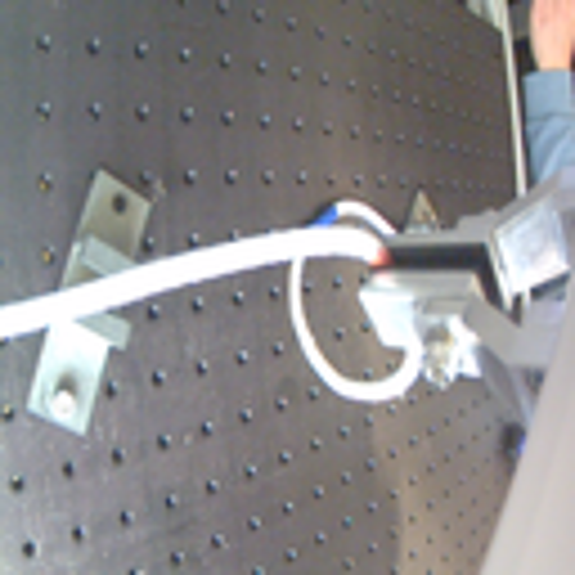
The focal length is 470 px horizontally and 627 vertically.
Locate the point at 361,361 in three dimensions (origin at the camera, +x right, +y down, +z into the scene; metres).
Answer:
(0.053, 0.038, 0.316)

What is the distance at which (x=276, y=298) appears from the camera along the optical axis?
274mm

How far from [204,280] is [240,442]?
0.232ft

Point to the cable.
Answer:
[186, 276]

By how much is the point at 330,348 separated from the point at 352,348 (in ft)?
0.066

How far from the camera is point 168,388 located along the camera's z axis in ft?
0.758

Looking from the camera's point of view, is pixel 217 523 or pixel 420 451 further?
pixel 420 451

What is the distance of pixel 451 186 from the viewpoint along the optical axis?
15.31 inches

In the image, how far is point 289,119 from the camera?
0.280 m

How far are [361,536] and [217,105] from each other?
0.238m

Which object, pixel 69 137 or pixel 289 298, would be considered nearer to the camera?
pixel 69 137

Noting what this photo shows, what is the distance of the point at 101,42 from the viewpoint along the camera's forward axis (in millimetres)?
208

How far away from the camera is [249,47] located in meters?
0.262

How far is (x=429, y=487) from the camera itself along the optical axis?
1.204ft

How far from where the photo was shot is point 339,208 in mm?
291

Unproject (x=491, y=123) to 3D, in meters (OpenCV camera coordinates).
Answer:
(0.213, -0.125, 0.441)

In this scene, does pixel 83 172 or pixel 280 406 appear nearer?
pixel 83 172

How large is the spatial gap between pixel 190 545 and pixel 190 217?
131 mm
